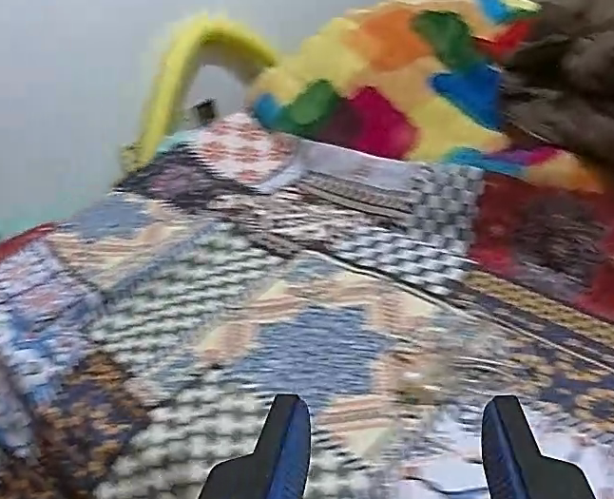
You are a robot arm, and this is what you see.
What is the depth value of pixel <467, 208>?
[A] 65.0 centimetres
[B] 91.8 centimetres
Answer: [A] 65.0 centimetres
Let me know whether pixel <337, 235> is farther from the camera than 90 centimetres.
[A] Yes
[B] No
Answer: [B] No
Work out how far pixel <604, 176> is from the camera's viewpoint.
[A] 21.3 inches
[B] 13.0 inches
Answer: [A] 21.3 inches
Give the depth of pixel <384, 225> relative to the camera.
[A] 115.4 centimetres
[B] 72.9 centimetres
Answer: [B] 72.9 centimetres
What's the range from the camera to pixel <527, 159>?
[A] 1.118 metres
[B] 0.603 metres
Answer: [B] 0.603 metres
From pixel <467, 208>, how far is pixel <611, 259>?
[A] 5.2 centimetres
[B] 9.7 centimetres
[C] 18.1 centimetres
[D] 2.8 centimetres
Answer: [C] 18.1 centimetres
